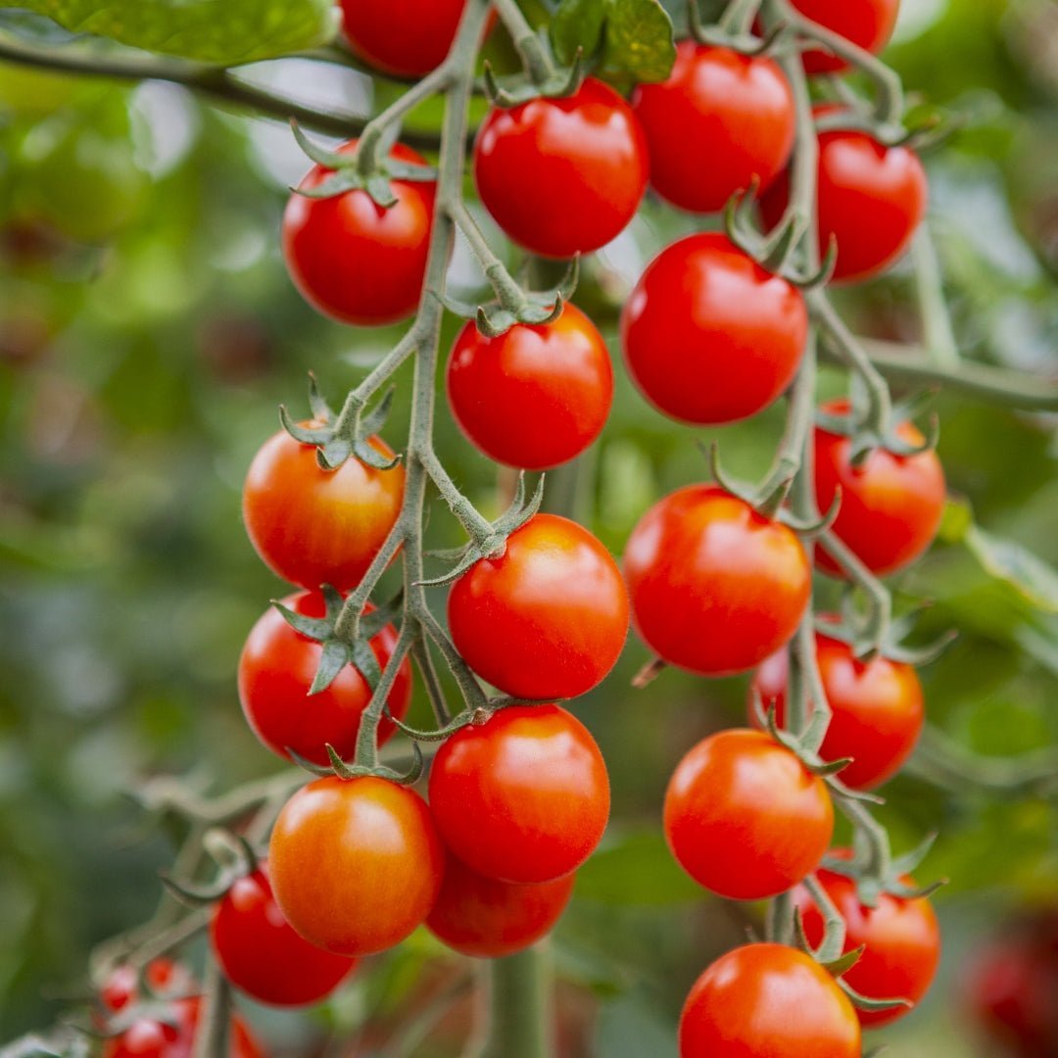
Q: distance from camera to the cherry tomato @ (x=713, y=582)?
A: 0.292 meters
Q: How far apart are the ripening tomato @ (x=712, y=332) and the cherry tomato @ (x=713, y=582) in real space, point to point?
A: 0.040 meters
Q: Say the depth of the point at (x=375, y=537).
A: 0.282 meters
Q: i need the depth for the ripening tomato @ (x=712, y=332)
A: 0.302 meters
